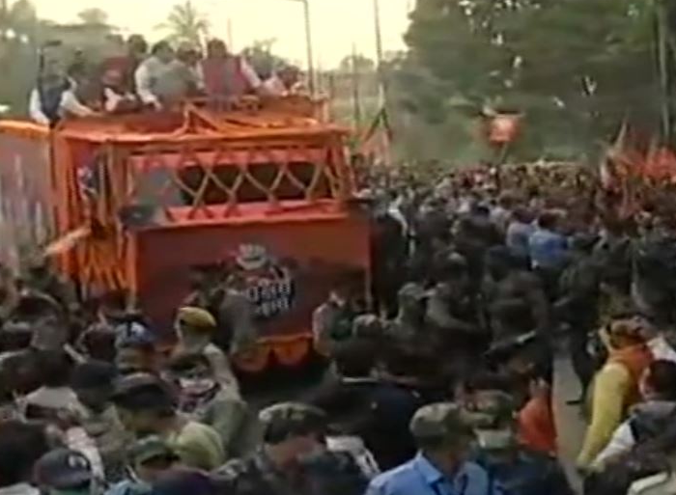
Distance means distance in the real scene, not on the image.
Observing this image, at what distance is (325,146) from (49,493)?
40.7 feet

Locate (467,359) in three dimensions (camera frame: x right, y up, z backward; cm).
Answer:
(58, -50, -1041)

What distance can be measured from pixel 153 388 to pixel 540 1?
43195 mm

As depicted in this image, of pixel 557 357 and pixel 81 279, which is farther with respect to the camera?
pixel 81 279

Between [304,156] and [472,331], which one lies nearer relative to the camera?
[472,331]

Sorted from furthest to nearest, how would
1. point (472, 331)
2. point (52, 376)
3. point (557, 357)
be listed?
point (557, 357)
point (472, 331)
point (52, 376)

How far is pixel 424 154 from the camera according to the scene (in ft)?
213

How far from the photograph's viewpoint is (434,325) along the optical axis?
1228cm

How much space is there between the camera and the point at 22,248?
22.2 meters

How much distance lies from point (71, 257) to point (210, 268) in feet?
6.04

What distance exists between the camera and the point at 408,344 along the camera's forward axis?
10.4m

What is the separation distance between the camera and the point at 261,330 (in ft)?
55.7

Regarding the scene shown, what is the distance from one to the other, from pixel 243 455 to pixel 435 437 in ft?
5.80

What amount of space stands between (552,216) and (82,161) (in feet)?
14.8

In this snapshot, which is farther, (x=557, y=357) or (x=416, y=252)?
(x=416, y=252)

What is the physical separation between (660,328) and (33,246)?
10.3 m

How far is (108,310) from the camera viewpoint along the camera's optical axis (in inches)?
575

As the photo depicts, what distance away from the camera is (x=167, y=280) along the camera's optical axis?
17.7m

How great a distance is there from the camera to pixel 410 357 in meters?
10.1

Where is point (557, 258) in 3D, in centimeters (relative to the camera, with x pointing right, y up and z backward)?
(182, -9, -1922)

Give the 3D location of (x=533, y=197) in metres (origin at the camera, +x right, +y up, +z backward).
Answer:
(2.28, 0.59, -27.11)

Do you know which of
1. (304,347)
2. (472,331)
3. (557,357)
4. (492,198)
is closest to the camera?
(472,331)

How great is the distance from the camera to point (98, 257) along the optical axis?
1874cm
